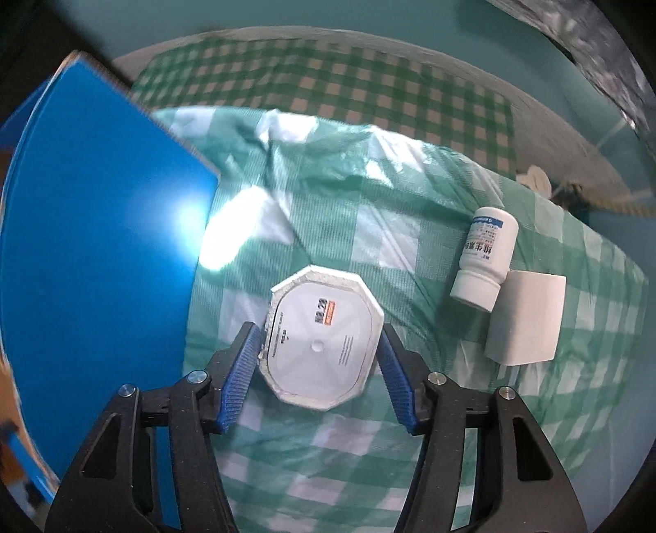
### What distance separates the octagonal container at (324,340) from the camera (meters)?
0.109 m.

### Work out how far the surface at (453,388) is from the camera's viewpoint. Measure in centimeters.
6.9 cm.

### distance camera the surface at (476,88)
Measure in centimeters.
43.1 cm.

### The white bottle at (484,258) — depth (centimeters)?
10.0 cm.

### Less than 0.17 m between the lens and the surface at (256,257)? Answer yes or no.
Yes.

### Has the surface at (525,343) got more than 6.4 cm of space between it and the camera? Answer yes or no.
Yes.

